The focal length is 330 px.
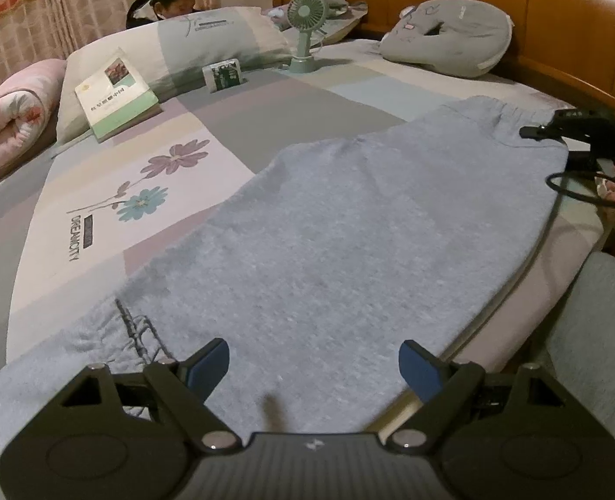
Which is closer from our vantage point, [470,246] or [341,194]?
[470,246]

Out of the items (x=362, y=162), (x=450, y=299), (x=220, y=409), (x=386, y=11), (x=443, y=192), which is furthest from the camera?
(x=386, y=11)

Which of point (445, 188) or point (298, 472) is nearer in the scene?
point (298, 472)

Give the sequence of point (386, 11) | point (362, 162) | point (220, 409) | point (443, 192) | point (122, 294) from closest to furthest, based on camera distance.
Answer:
point (220, 409) → point (122, 294) → point (443, 192) → point (362, 162) → point (386, 11)

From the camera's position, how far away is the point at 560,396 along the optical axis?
6.1 centimetres

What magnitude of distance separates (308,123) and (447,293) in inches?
13.53

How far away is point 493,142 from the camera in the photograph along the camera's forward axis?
0.359 m

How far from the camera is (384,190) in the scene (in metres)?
0.304

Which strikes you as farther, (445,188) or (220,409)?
(445,188)

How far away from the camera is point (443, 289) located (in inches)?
8.64

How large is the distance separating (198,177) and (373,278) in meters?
0.267

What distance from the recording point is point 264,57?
723mm

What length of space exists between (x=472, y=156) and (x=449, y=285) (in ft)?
0.679

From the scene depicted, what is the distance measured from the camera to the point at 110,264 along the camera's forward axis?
0.293m

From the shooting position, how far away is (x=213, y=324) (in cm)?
22.1

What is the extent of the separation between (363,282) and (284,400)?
10.2 cm

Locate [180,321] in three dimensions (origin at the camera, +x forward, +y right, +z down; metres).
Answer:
(0.226, -0.096, 0.053)

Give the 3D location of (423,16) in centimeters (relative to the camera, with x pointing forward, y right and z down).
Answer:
(67.3, 30.9, -64.3)

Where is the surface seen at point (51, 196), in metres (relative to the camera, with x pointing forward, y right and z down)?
(0.439, -0.459, -0.102)

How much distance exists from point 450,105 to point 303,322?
0.386 meters

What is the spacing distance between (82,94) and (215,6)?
1921mm

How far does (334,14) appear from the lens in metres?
0.922

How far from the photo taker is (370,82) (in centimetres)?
59.0
